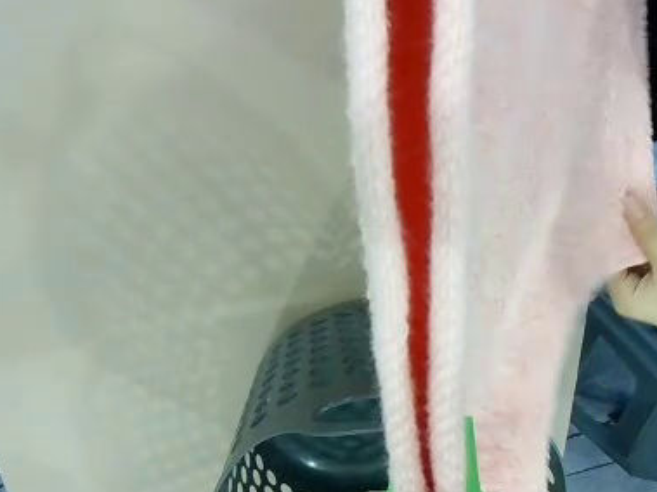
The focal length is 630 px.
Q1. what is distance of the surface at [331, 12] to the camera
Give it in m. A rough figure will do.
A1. 0.47 metres.

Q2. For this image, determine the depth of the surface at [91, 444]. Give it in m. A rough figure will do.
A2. Roughly 0.56 metres from the viewpoint.

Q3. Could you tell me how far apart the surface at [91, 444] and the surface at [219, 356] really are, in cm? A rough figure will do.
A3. Somewhere around 17 centimetres.

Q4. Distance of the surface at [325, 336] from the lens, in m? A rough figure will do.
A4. About 0.46 metres.

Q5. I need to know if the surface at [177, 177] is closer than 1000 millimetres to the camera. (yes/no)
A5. Yes.

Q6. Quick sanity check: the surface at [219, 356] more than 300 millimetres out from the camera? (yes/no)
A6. Yes.

